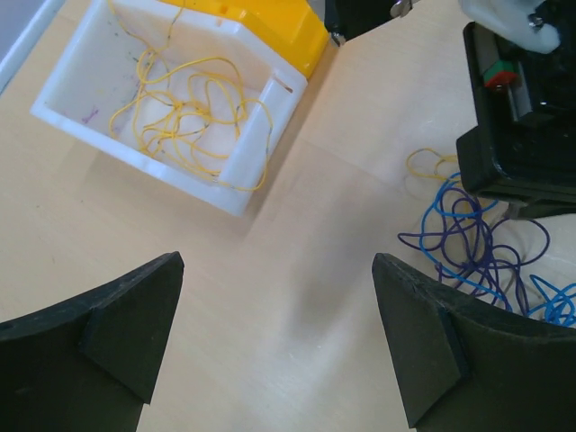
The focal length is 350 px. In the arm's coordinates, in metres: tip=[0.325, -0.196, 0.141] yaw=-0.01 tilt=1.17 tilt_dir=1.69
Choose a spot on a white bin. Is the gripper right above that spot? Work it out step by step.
White bin: at (93, 81)
Spot straight below the gripper: (330, 282)
Gap right in the image ≈ -0.186 m
Gap up in the image ≈ 0.169 m
Image right, in the arm's axes = (cos(yaw), sin(yaw)) = (cos(-0.01), sin(-0.01)) = (1.000, -0.010)
Image up, in the arm's axes = (-sin(yaw), cos(yaw)) = (0.010, 1.000)
Move = gap right × image right + gap up × image up = -0.186 × (1.000, -0.010) + 0.169 × (0.010, 1.000) = (-0.184, 0.171) m
Goal = tip + move = (0.325, -0.196) + (-0.184, 0.171) = (0.141, -0.025) m
Distance to move = √((-0.184)² + 0.171²) = 0.251 m
Lined up (within 0.02 m)? 0.251 ≥ 0.02, so no
